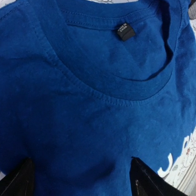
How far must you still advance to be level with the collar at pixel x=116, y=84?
That'd be 4.9 cm.
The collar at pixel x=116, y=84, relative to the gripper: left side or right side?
It's right for the collar at pixel x=116, y=84.
